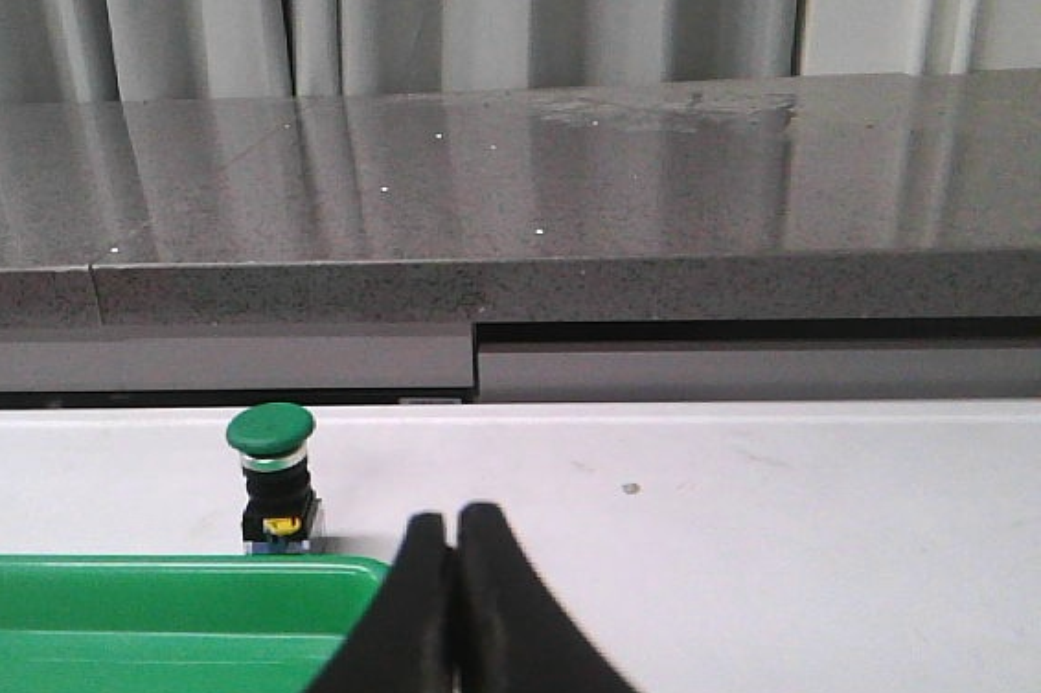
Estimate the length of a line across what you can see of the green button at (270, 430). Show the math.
Physical size: about 3.7 cm
Edges: (227, 430), (313, 430)
Size in pixels = 313 - 227 = 86 px
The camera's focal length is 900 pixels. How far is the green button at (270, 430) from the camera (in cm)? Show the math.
Depth = focal length * physical size / size in pixels = 900 * 3.7 / 86 = 38.7 cm
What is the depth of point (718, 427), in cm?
52.3
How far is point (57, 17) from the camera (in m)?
1.007
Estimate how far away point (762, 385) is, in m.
0.553
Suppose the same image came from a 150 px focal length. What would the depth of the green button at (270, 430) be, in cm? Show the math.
Depth = focal length * physical size / size in pixels = 150 * 3.7 / 86 = 6.5 cm
